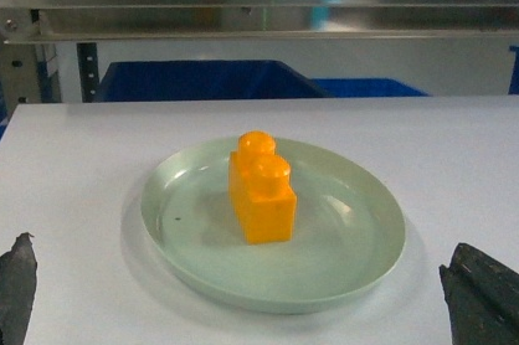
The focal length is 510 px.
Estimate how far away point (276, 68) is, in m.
0.999
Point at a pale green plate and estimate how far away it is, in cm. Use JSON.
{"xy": [343, 235], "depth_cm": 34.9}
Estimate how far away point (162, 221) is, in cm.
35.8
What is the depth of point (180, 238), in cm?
34.3
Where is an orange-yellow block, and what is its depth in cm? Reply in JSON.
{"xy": [262, 190], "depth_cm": 32.5}
